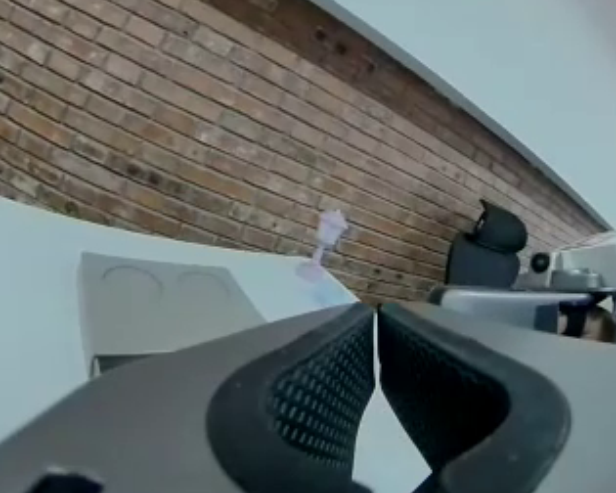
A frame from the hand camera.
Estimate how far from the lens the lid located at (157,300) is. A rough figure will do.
39 centimetres.

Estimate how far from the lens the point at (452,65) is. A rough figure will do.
70 centimetres.

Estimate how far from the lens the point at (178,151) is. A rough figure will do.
77 centimetres.

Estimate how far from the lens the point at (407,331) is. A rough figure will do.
10 centimetres.

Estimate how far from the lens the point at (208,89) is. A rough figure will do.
72 centimetres.

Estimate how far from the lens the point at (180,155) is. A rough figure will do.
78 centimetres.

